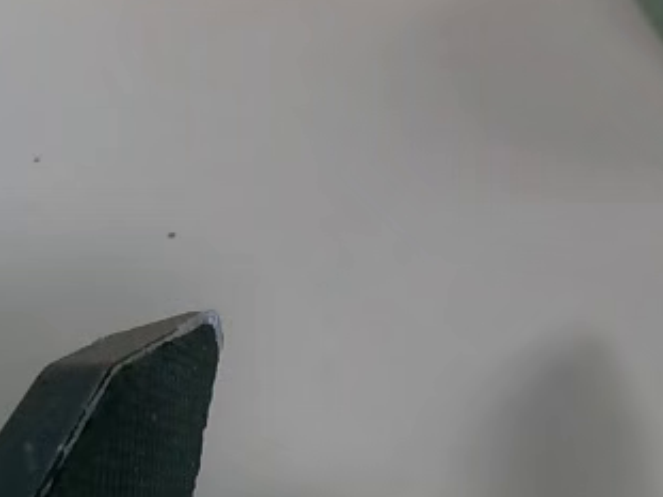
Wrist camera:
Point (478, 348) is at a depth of 13.9cm.
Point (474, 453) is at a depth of 12.7cm.
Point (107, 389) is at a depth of 7.5cm.
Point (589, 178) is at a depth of 16.0cm.
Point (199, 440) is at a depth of 9.5cm.
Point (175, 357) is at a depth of 9.1cm.
